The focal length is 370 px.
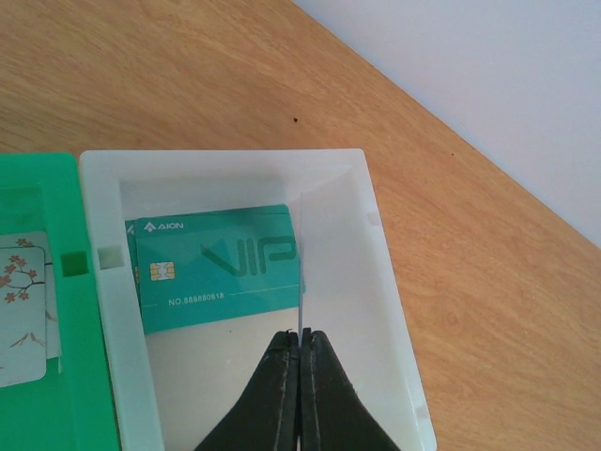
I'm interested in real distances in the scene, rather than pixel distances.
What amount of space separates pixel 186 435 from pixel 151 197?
0.12 meters

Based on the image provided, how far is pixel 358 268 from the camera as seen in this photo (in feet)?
0.59

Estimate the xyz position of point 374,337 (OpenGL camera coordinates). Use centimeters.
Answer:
(3.7, -5.5, -17.5)

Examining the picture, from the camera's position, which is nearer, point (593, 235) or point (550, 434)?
point (550, 434)

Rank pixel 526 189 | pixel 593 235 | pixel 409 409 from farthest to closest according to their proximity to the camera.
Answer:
1. pixel 593 235
2. pixel 526 189
3. pixel 409 409

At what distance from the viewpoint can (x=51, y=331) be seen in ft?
0.50

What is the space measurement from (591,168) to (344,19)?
0.28 metres

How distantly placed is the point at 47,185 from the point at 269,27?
214 mm

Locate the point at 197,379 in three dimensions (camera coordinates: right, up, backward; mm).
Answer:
(-51, -80, -187)

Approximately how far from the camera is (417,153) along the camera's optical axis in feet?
1.05

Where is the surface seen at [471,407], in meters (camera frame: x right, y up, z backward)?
(0.138, -0.146, -0.287)

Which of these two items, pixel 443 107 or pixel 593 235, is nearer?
pixel 443 107

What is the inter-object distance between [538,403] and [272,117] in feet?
1.12

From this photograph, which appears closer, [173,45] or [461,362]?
[173,45]

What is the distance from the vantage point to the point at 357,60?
12.14 inches

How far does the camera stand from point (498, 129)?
34.3 cm

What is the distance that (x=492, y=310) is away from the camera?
0.33 metres

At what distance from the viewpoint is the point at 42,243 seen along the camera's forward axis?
6.22 inches

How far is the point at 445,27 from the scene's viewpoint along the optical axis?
0.27m

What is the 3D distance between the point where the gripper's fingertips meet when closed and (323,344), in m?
0.01

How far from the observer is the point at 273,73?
0.26 metres

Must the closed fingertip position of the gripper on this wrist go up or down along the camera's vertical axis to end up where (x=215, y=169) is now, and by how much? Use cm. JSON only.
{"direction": "up", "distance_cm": 5.4}

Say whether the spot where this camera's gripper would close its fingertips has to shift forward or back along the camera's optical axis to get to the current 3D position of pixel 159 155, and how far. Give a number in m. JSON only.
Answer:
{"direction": "forward", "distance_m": 0.032}

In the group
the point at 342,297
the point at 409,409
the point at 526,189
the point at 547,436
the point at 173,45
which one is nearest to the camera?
the point at 409,409

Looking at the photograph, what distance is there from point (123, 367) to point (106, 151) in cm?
6.8

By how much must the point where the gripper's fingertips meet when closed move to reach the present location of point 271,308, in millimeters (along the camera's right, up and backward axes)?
(-15, -13, -105)

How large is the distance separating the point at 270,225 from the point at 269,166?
0.210 ft
